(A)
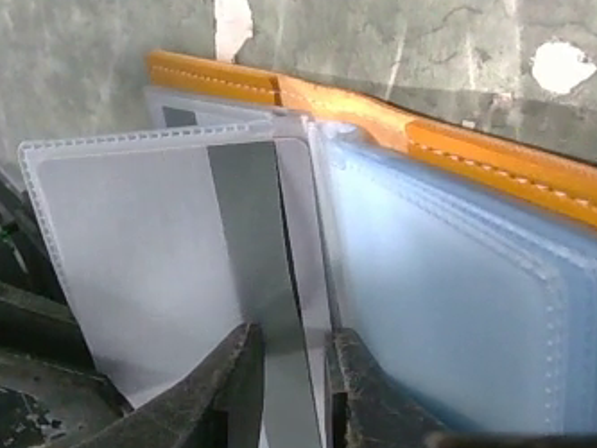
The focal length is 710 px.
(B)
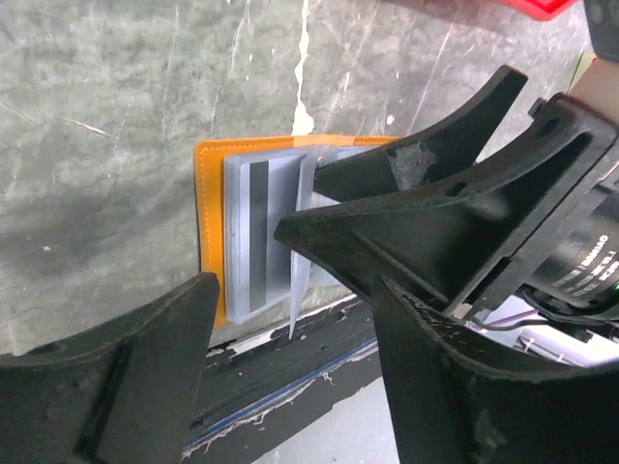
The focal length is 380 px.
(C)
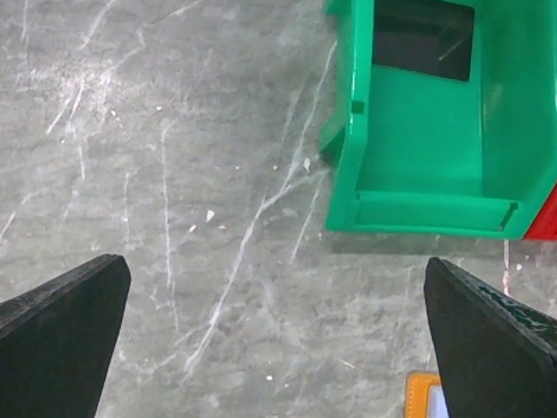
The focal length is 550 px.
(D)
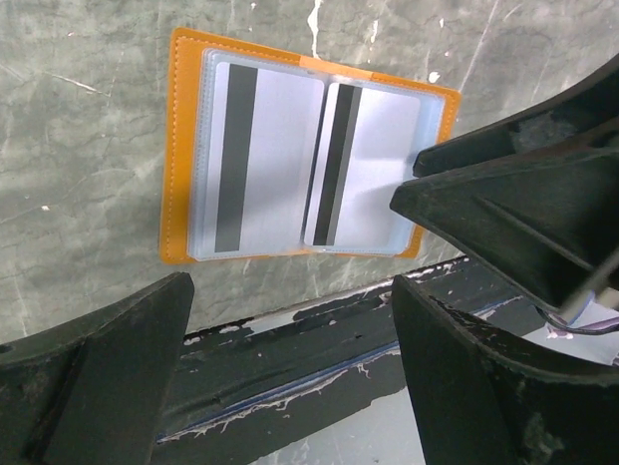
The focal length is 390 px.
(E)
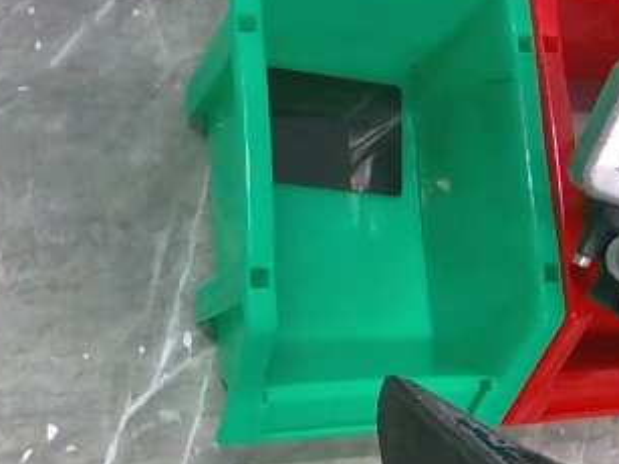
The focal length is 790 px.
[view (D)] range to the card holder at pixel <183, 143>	17 centimetres
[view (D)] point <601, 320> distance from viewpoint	39 centimetres
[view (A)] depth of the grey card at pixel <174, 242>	15 centimetres
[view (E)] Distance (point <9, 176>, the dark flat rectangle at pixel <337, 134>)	15 centimetres
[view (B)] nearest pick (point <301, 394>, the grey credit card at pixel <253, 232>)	The grey credit card at pixel <253, 232>
